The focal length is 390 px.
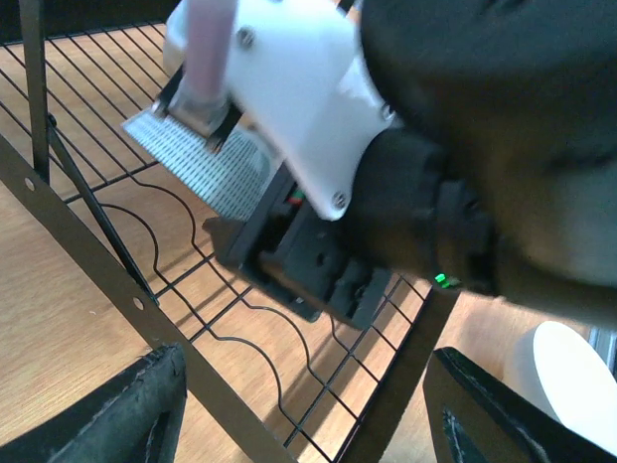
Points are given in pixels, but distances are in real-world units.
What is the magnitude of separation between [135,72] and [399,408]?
36.6 centimetres

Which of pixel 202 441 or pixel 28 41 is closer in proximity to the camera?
pixel 28 41

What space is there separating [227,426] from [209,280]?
0.368 ft

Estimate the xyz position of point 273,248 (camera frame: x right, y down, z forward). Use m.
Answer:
(-0.013, 0.007, 0.149)

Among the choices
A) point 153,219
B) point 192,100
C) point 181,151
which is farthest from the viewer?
point 153,219

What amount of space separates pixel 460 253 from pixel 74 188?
270 mm

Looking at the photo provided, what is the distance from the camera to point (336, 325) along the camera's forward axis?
337 millimetres

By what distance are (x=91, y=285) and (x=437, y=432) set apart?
9.76 inches

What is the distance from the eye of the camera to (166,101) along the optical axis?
117 millimetres

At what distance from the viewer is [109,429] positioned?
0.06m

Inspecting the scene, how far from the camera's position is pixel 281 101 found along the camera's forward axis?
0.12 m

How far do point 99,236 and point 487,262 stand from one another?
0.819 feet

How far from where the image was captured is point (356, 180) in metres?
0.14

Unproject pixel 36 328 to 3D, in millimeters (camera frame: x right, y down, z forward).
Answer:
(-166, 59, 232)

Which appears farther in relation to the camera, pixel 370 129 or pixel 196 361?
pixel 196 361

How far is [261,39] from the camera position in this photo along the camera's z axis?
0.11 metres

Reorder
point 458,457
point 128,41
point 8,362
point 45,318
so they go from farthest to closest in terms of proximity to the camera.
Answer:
1. point 128,41
2. point 45,318
3. point 8,362
4. point 458,457

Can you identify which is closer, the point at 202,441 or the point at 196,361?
the point at 196,361

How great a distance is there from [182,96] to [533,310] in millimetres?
118

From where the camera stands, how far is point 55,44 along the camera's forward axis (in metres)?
0.33

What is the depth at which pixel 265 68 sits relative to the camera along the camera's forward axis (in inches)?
4.46

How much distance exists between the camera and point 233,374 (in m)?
0.28

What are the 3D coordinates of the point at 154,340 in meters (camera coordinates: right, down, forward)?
(-0.091, 0.064, 0.228)
